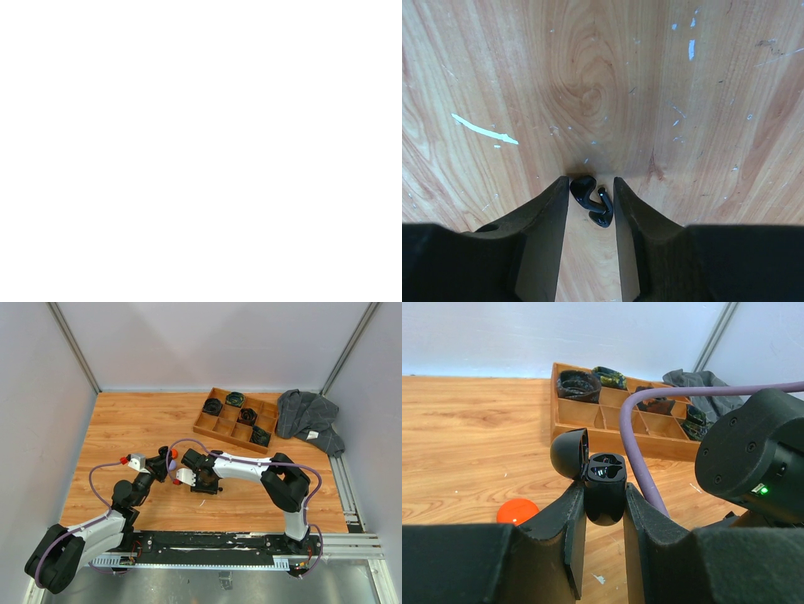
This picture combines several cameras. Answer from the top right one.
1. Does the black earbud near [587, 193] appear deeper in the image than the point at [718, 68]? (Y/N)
Y.
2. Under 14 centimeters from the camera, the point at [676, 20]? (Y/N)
Y.
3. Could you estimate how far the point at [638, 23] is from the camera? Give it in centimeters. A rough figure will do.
10
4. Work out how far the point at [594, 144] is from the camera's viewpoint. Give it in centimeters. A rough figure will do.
14
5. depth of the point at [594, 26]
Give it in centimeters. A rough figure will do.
10
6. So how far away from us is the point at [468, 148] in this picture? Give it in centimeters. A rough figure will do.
13
